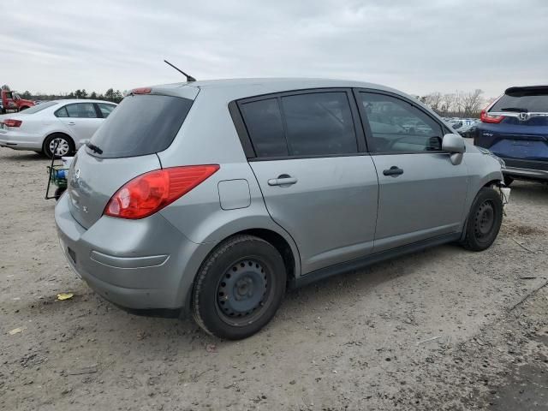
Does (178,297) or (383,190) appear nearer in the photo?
(178,297)

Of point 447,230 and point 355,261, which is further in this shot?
point 447,230

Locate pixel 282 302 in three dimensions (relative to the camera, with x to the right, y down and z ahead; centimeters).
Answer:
(6, 73, 328)

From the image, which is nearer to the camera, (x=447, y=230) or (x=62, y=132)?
(x=447, y=230)

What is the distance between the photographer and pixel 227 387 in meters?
2.40

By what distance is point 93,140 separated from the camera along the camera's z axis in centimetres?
310

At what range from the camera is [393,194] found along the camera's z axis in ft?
11.2

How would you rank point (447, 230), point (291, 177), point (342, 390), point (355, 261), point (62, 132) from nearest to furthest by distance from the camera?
point (342, 390)
point (291, 177)
point (355, 261)
point (447, 230)
point (62, 132)

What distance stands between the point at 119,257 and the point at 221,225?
1.89ft

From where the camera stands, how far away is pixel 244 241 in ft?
8.75

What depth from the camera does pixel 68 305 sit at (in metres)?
3.29

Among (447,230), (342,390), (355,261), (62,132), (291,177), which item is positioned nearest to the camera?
(342,390)

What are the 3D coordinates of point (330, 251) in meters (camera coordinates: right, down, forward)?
(0.41, 0.33, 3.17)

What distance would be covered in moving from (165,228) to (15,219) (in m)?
4.03

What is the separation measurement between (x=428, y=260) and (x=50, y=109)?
9667mm

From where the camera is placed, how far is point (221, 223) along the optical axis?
8.26ft

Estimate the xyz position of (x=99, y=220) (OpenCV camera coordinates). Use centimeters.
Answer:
(-101, 9, 254)

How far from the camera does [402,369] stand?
2562 millimetres

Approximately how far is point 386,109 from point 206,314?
7.25 feet

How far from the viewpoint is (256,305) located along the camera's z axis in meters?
2.88

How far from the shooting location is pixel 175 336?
2.92 meters

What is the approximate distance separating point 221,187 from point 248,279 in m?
0.65

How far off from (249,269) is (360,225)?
979mm
